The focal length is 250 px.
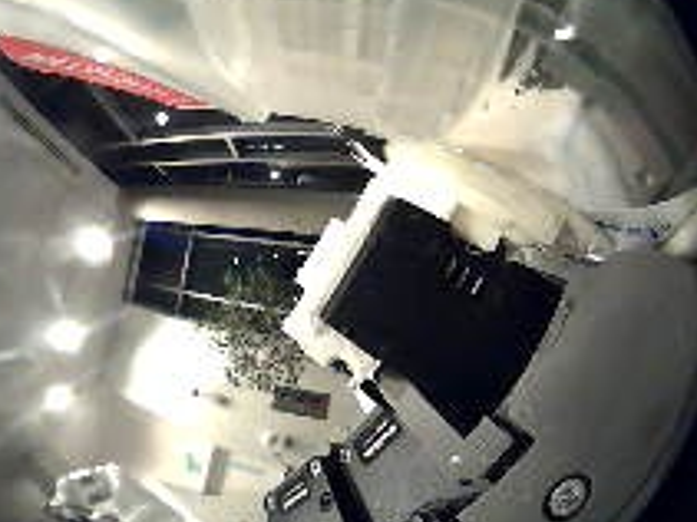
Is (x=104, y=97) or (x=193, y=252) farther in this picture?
(x=193, y=252)

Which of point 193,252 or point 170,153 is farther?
point 193,252

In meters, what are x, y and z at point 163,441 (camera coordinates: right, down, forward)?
(-2.359, 2.706, 2.525)

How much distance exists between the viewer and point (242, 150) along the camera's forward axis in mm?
2378

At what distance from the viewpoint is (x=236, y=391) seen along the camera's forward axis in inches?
115.26

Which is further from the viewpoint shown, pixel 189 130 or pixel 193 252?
pixel 193 252

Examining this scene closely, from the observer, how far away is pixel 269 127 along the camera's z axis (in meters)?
2.03

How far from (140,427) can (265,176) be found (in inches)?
164.05

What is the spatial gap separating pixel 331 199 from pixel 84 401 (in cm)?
471.8

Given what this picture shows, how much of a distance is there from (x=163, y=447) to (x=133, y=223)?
358.6 cm

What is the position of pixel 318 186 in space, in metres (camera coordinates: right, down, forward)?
(-0.369, -0.991, 3.305)

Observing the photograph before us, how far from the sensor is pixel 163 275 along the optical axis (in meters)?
3.40

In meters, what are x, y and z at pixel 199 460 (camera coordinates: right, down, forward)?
(-1.770, 2.852, 2.553)

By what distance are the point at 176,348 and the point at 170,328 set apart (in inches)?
12.90

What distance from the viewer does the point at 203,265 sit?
11.537ft

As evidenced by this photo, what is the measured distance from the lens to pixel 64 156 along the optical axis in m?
1.50

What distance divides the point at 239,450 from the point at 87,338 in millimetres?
2705

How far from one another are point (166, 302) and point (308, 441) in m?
2.94

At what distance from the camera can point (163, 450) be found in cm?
247.3

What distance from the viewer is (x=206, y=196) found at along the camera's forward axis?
8.866ft

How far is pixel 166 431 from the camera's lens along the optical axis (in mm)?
2591
